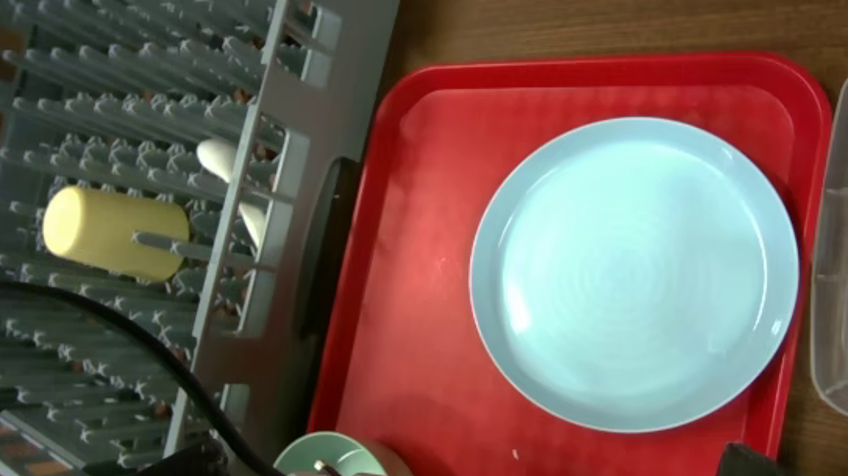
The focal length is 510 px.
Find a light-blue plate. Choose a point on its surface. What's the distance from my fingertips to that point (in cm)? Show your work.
Where the fingertips would meet: at (470, 465), depth ~ 9.5 cm
Light-blue plate: at (634, 266), depth ~ 30.7 cm
Ahead = object depth - fingertip depth = 30.7 - 9.5 = 21.2 cm
Right of the fingertips ~ 9.9 cm
Down from the fingertips ~ -4.3 cm
Total distance = sqrt(ahead**2 + right**2 + down**2) = sqrt(21.2**2 + 9.9**2 + (-4.3)**2) = 23.8 cm
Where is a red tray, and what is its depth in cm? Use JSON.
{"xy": [523, 475], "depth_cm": 32.0}
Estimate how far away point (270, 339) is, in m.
0.370
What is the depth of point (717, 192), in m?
0.291
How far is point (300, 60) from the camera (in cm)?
37.0
